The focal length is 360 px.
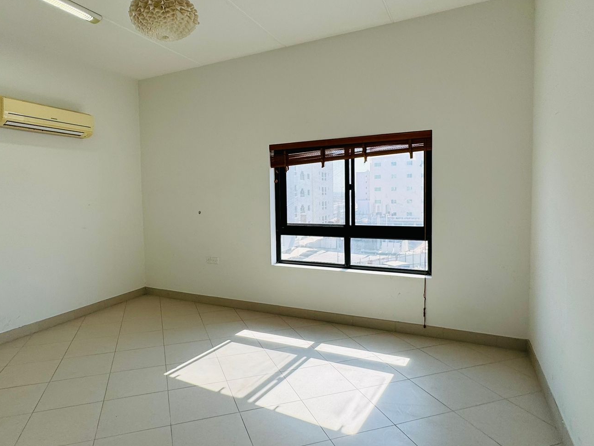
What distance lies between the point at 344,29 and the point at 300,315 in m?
3.17

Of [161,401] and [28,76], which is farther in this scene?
[28,76]

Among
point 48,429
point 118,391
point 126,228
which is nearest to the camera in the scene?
point 48,429

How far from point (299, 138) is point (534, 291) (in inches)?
104

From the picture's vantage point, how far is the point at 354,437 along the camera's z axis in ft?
7.21

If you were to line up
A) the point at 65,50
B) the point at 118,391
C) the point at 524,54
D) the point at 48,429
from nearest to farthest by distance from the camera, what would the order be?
1. the point at 48,429
2. the point at 118,391
3. the point at 524,54
4. the point at 65,50

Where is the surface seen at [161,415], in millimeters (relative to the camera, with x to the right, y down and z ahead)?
(-923, 1288, 2350)

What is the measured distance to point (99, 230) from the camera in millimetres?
4456

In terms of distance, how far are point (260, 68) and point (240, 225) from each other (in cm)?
191

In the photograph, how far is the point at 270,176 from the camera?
428cm

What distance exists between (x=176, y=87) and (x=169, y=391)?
12.4 feet

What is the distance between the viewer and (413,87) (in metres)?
3.54

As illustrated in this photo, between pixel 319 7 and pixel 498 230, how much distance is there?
2567 mm

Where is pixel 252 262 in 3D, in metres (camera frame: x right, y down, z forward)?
(-0.59, 0.49, 4.46)

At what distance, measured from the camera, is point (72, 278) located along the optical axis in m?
4.13

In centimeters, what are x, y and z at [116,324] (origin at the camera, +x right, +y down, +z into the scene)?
(-212, 118, 400)

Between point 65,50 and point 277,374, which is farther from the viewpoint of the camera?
point 65,50

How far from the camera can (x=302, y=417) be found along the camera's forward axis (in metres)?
2.38

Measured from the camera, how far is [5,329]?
345cm

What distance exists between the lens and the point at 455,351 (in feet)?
11.1

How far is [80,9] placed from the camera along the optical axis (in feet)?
9.40

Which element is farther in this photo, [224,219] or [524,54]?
[224,219]

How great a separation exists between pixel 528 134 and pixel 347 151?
1.59m
